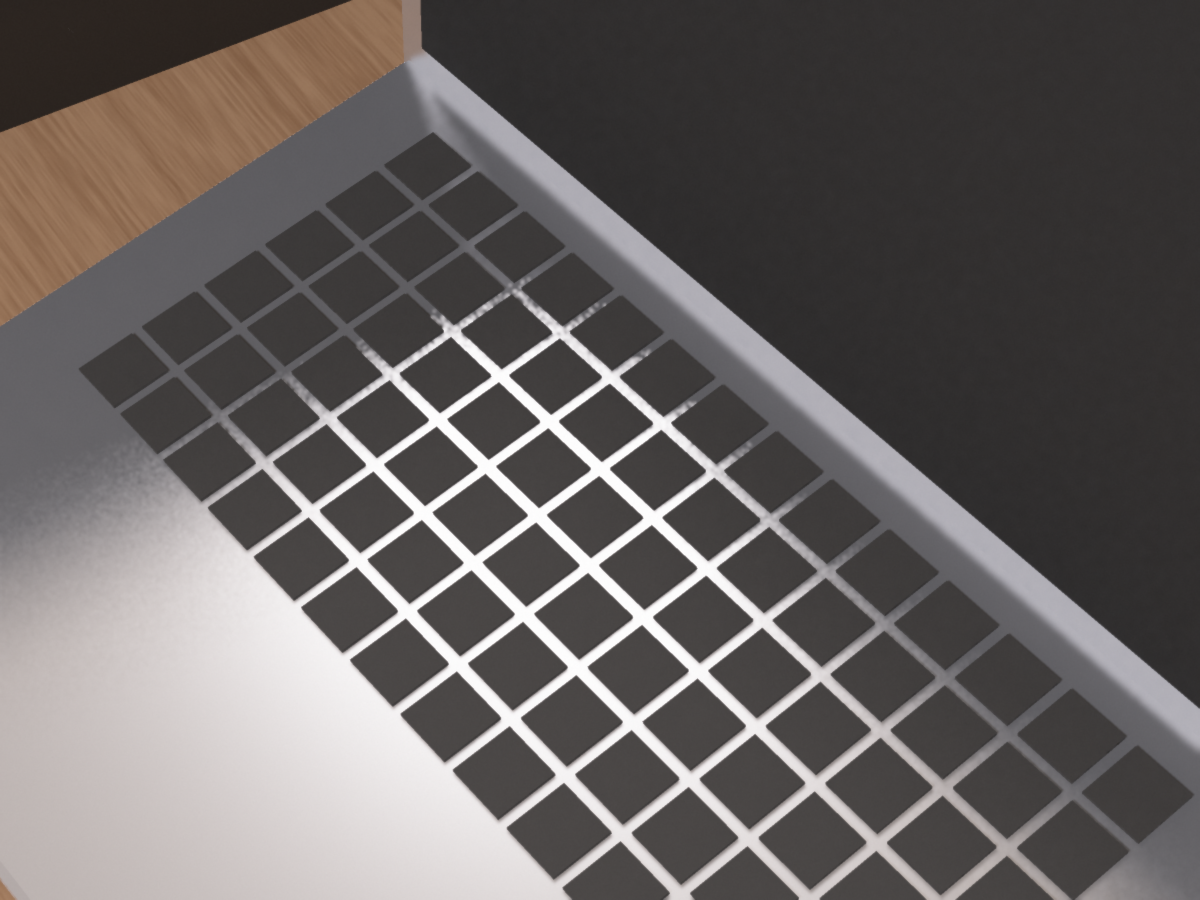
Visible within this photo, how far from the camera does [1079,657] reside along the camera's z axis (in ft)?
1.846

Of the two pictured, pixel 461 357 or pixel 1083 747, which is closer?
pixel 1083 747

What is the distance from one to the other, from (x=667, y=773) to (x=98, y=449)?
167 millimetres

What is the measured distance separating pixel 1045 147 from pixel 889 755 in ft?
0.451

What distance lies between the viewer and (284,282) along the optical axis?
0.647 meters

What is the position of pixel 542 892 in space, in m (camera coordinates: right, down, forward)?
(-0.012, 0.093, 0.543)

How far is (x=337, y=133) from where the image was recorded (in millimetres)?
677

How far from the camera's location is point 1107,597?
55.0cm

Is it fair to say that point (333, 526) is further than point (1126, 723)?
Yes

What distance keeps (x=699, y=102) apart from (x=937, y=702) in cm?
14.5

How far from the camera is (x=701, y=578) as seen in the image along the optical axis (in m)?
0.583

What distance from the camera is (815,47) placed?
1.772ft

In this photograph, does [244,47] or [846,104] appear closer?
[846,104]

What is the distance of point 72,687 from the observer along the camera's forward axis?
23.02 inches

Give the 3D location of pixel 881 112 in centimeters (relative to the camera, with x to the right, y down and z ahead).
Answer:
(5.8, -6.9, 53.3)

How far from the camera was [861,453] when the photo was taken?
0.600 m

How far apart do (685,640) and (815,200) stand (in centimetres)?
10.1
